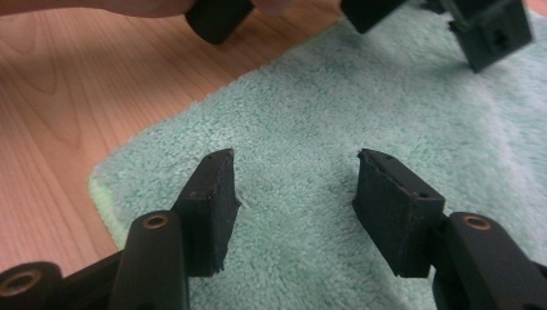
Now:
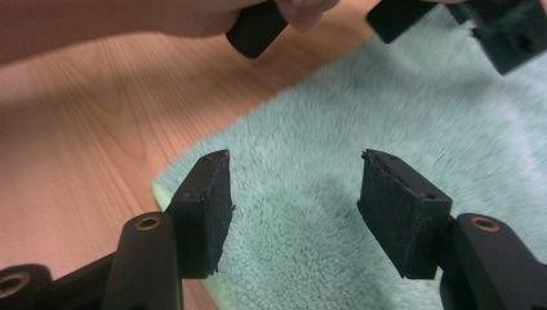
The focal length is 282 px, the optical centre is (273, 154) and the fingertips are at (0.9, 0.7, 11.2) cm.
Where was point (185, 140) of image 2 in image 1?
[130, 126]
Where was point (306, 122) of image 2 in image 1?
[271, 107]
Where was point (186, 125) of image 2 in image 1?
[133, 110]
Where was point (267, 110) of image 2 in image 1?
[226, 94]
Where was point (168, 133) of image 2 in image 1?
[110, 118]
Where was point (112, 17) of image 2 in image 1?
out of view
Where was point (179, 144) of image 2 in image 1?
[123, 131]
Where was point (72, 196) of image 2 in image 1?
out of view
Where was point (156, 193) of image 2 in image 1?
[91, 187]
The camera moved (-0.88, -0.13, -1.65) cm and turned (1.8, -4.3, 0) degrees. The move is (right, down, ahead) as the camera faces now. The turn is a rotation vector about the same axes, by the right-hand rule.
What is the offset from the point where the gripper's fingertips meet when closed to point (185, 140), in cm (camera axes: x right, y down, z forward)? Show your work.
Same point in image 1: (130, 126)
Lens distortion: small
Corrected for the turn = (130, 126) rotated by (-1.8, 4.3, 0) degrees = (156, 136)
Parallax in x = 156 − 185 = -29 px
Pixels from centre = 156 − 273 = -117 px
Depth = (focal length × move right − pixels from centre × move ahead) ÷ parallax = (282 × (-0.88) − (-117) × (-1.65)) ÷ (-29) = (-248.16 − 193.05) ÷ (-29) = -441.21 ÷ (-29) = 15.2 cm
Right of the camera = (x − centre x) × depth ÷ focal length = (185 − 273) × 15.2 ÷ 282 = -4.7 cm
Down from the camera = (y − centre y) × depth ÷ focal length = (140 − 154) × 15.2 ÷ 282 = -0.8 cm
From the fingertips = (right, down, depth) − fingertips = (-4.7, -0.8, 15.2) − (0.9, 0.7, 11.2) = (-5.6, -1.5, 4.0) cm
If I closed now, would that point be between the fingertips? no
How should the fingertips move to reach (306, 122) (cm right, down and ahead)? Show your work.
Same point in image 1: (271, 107)
Lens distortion: small
Corrected for the turn = (271, 107) rotated by (-1.8, 4.3, 0) degrees = (292, 116)
Parallax in x = 292 − 306 = -14 px
Pixels from centre = 292 − 273 = 19 px
Depth = (focal length × move right − pixels from centre × move ahead) ÷ parallax = (282 × (-0.88) − 19 × (-1.65)) ÷ (-14) = (-248.16 − (-31.35)) ÷ (-14) = -216.81 ÷ (-14) = 15.5 cm
Right of the camera = (x − centre x) × depth ÷ focal length = (306 − 273) × 15.5 ÷ 282 = 1.8 cm
Down from the camera = (y − centre y) × depth ÷ focal length = (122 − 154) × 15.5 ÷ 282 = -1.8 cm
From the fingertips = (right, down, depth) − fingertips = (1.8, -1.8, 15.5) − (0.9, 0.7, 11.2) = (0.9, -2.5, 4.3) cm
If I closed now, would that point be between the fingertips? no
